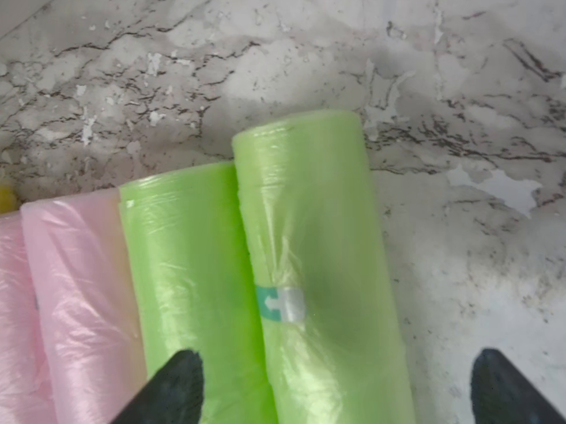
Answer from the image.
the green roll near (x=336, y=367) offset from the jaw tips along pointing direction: 1.9 centimeters
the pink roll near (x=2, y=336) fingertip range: 15.3 centimeters
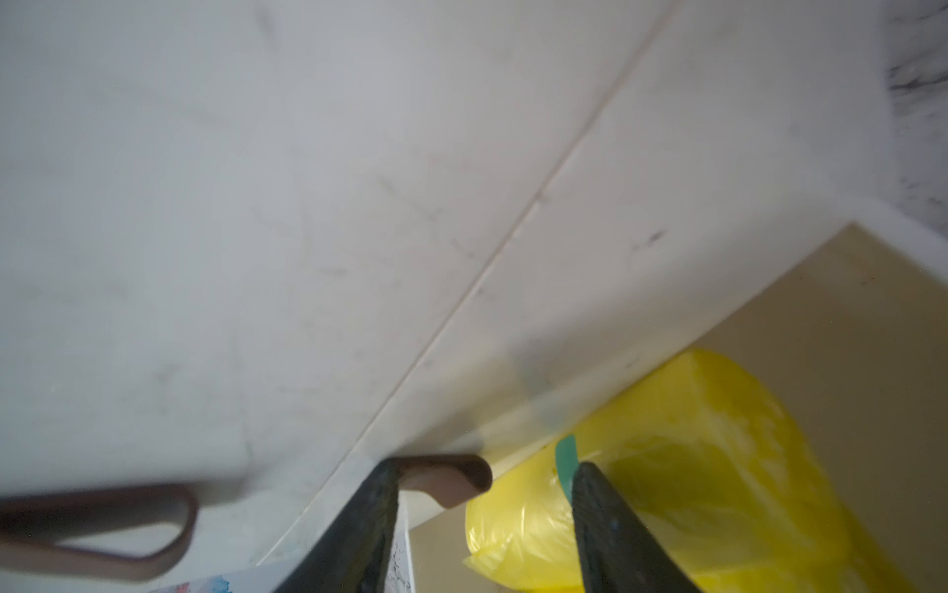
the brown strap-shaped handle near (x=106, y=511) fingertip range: 7.7 centimeters
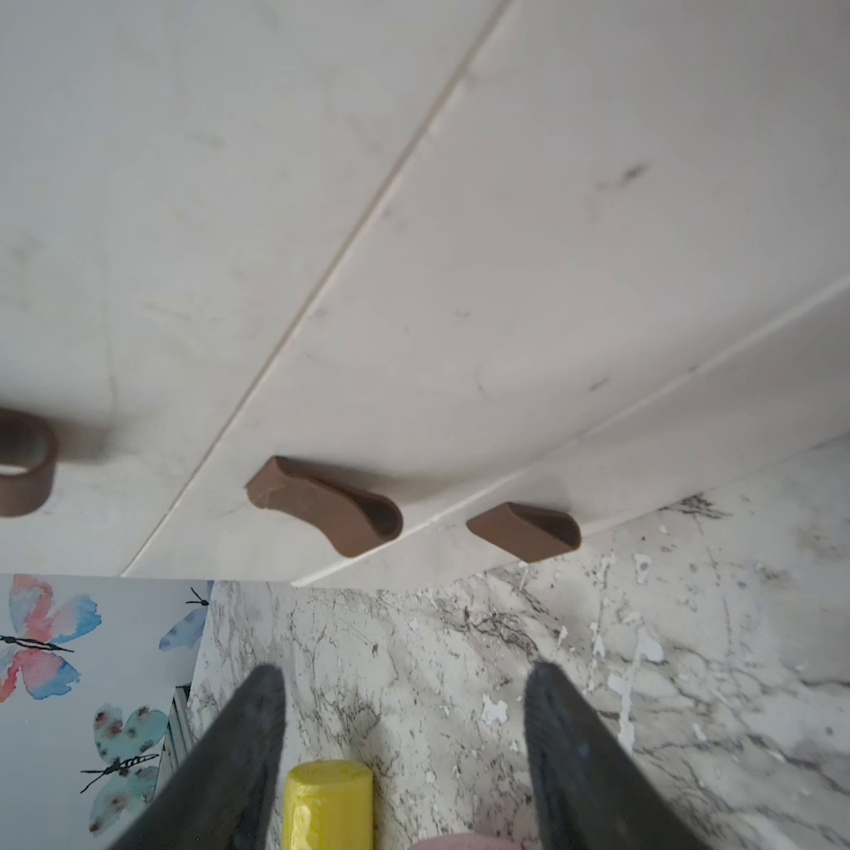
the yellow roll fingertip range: 20.5 centimeters
